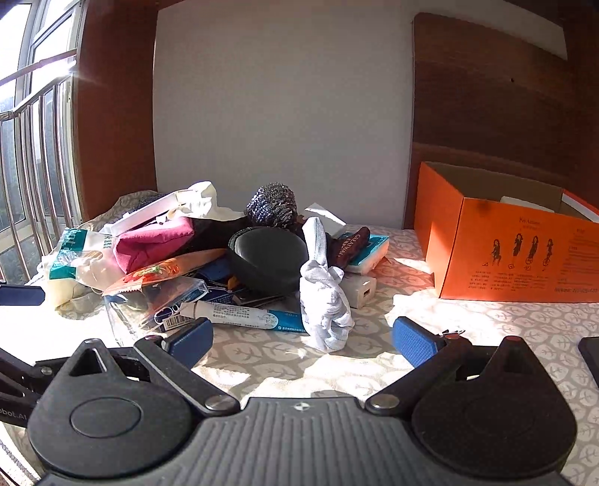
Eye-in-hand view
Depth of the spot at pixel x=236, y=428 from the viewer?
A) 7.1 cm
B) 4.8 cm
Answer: B
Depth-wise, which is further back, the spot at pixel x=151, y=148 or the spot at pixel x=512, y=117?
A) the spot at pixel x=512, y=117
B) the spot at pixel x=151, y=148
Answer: B
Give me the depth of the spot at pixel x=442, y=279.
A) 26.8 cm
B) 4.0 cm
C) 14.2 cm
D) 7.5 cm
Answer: A
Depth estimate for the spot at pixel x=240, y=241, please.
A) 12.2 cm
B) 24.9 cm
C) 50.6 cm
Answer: B
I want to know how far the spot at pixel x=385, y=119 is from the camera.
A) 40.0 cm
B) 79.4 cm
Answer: A
